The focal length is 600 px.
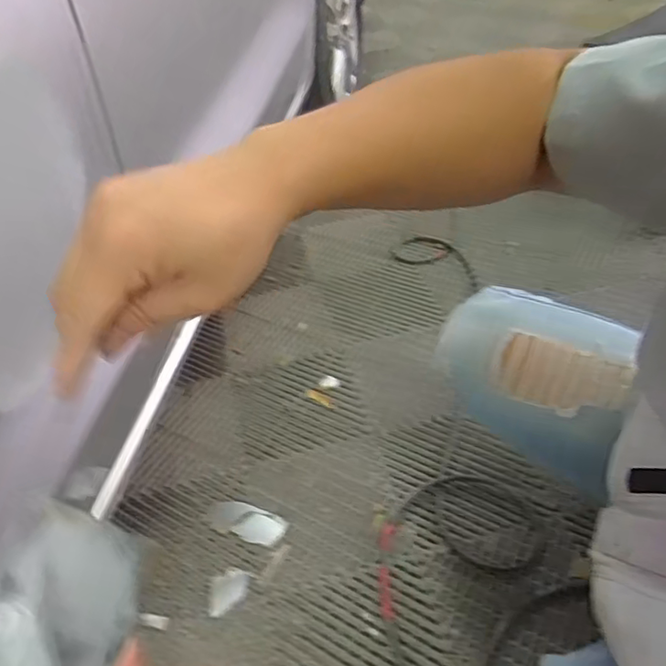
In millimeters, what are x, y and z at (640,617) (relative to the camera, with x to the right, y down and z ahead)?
(156, 144, 303)

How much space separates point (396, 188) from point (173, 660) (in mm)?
653

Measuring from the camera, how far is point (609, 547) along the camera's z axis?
0.390m

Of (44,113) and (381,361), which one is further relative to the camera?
(381,361)

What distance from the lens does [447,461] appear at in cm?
86.5

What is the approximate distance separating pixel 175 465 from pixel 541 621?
55.9cm

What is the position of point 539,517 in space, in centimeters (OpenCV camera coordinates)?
(27.3, 24.4, 79.2)

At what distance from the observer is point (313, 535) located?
2.689ft

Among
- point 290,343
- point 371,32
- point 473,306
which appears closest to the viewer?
point 473,306

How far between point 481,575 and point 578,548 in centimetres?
12.8

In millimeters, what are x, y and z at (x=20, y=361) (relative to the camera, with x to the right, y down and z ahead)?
(-213, 20, 407)

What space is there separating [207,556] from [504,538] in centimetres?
39.8

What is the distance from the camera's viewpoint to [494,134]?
330 mm

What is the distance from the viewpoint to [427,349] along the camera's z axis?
1042 millimetres

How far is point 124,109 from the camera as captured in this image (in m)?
1.667

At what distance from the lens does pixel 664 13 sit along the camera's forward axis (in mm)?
1195

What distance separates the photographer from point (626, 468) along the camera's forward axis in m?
0.411

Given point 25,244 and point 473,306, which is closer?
point 25,244

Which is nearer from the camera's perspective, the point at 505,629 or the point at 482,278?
the point at 505,629

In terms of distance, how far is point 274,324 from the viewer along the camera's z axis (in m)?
1.139

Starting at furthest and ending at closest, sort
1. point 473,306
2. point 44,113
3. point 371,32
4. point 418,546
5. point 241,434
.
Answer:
1. point 371,32
2. point 241,434
3. point 418,546
4. point 473,306
5. point 44,113

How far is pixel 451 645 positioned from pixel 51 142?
662 millimetres

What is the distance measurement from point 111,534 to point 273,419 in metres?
0.723
